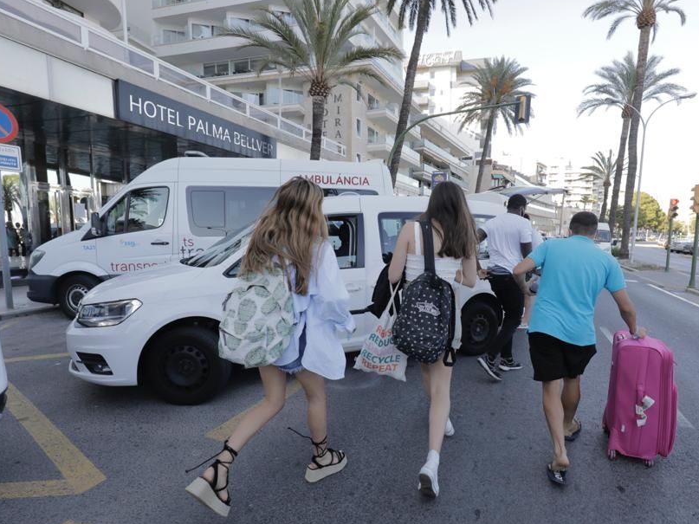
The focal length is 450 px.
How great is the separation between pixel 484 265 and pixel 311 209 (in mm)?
3199

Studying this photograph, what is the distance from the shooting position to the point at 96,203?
58.5 feet

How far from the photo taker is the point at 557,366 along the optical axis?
2.77 metres

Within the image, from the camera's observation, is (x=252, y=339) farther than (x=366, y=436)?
No

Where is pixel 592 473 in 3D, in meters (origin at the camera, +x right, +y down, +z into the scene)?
(1.61, 1.40, 2.84)

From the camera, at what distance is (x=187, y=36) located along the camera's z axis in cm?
3261

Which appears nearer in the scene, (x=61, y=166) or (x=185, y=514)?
(x=185, y=514)

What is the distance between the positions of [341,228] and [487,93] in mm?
32740

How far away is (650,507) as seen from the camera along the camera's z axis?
8.14ft

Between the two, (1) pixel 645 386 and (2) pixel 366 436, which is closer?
(1) pixel 645 386

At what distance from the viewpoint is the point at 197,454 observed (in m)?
3.17

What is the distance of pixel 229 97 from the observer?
1708 centimetres

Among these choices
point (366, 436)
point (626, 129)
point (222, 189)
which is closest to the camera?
point (366, 436)

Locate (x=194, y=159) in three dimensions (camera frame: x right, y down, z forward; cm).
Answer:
(-255, -168, 771)

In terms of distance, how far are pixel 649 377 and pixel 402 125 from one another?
17.1m

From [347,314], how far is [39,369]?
4.25 m

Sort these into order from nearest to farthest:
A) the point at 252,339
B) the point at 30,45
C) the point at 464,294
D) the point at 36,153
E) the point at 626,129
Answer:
the point at 252,339
the point at 464,294
the point at 30,45
the point at 36,153
the point at 626,129

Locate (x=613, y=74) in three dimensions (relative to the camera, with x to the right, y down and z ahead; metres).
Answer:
(17.75, -12.55, 29.50)

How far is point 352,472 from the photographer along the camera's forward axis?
9.52ft

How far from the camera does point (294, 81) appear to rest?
105 ft

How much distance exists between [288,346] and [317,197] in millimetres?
862

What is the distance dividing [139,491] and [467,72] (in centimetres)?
7469

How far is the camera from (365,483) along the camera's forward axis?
9.08 feet
